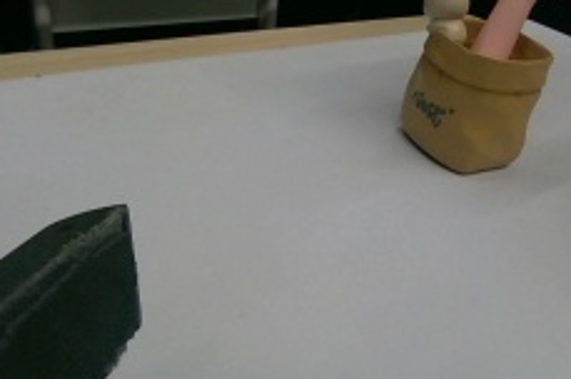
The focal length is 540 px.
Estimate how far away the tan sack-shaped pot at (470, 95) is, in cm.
34.0
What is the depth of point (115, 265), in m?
0.081
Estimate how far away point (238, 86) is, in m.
0.399
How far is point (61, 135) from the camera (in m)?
0.306
